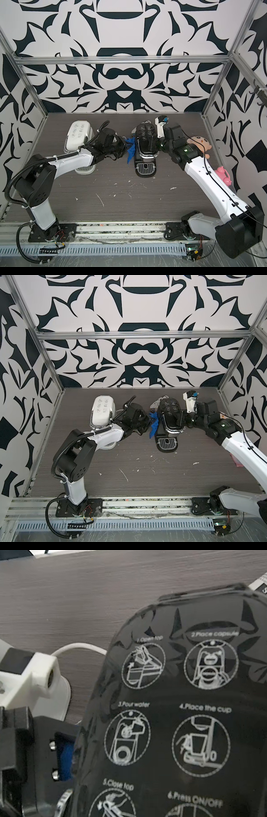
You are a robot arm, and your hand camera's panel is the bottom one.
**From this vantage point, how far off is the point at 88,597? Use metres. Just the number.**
0.556

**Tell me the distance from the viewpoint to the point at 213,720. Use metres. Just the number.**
0.106

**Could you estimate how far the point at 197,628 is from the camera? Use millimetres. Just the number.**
134

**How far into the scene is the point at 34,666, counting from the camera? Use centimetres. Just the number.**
26.3

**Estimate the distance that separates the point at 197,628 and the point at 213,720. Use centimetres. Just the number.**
4.7

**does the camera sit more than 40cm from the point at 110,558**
Yes.

